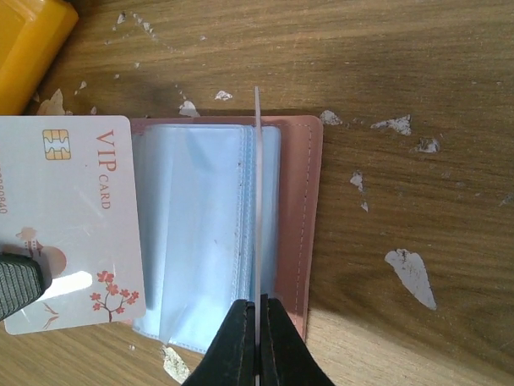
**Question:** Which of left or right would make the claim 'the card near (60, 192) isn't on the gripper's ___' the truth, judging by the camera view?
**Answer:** right

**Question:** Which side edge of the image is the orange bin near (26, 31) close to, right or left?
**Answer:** left

